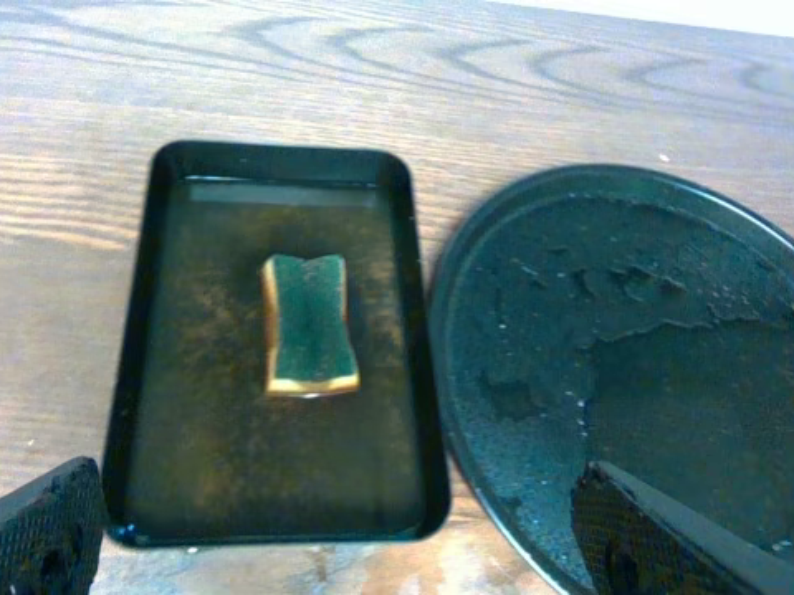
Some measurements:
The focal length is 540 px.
In camera coordinates, the tray at pixel column 242, row 468 has a depth of 31.9 centimetres.
Seen from the wrist camera, the tray at pixel column 242, row 468 is offset from the fingertips by 5.8 centimetres to the left.
